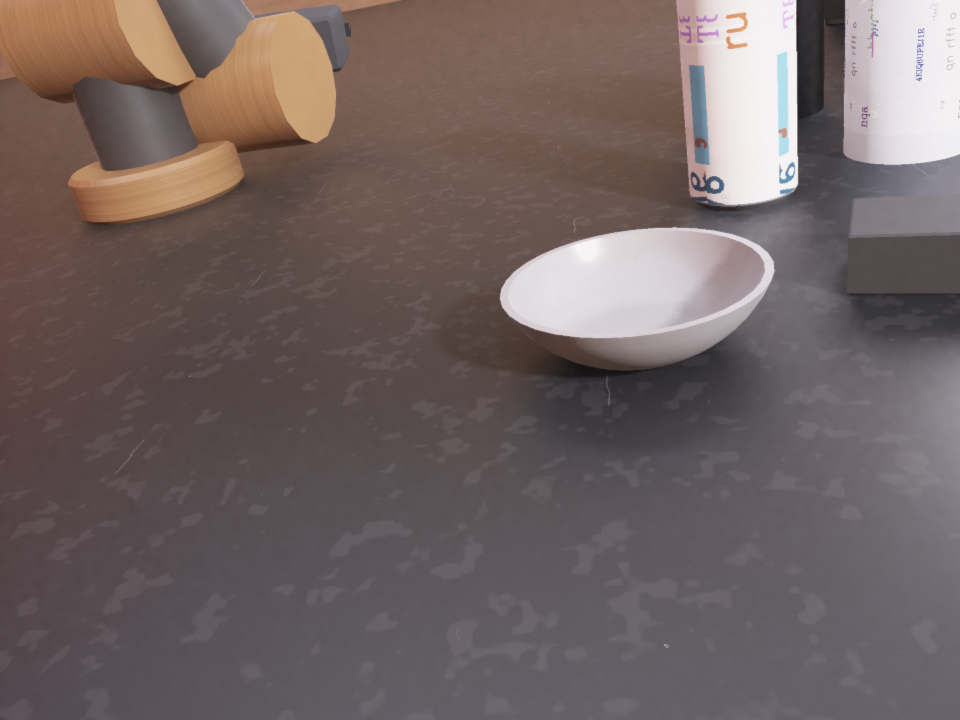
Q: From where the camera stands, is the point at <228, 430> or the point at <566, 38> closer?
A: The point at <228, 430>.
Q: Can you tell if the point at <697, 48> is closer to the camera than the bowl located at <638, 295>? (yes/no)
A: No.
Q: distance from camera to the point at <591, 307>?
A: Approx. 334 millimeters.
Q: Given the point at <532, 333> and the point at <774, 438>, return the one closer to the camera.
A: The point at <774, 438>.
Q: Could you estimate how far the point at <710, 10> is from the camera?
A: Approx. 374 millimeters.
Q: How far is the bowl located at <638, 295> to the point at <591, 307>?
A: Approx. 20 millimeters.
